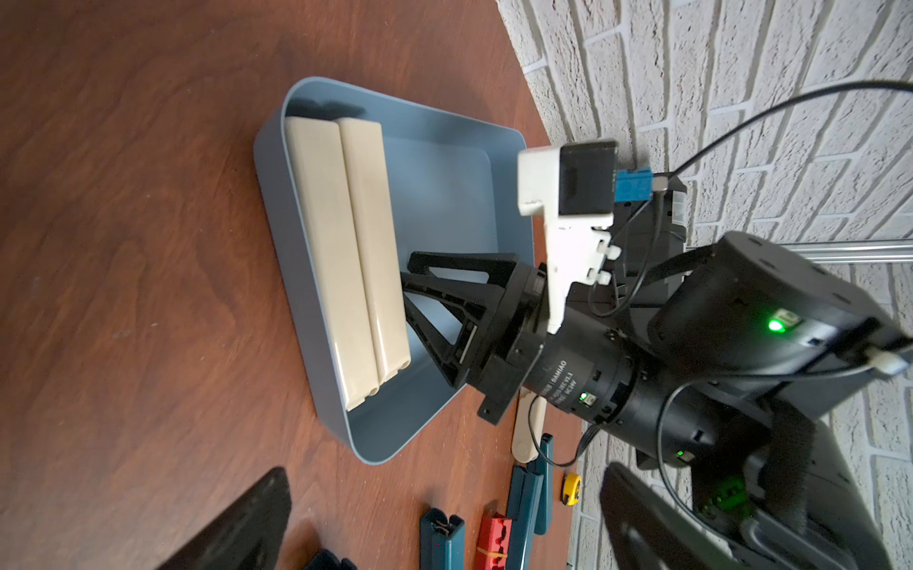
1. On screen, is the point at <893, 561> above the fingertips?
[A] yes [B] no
[B]
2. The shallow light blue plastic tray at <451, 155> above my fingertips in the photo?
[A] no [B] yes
[B]
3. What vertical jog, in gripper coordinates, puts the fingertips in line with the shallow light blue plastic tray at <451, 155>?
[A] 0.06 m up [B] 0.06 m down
[A]
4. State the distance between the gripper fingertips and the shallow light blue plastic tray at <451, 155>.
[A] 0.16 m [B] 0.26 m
[B]
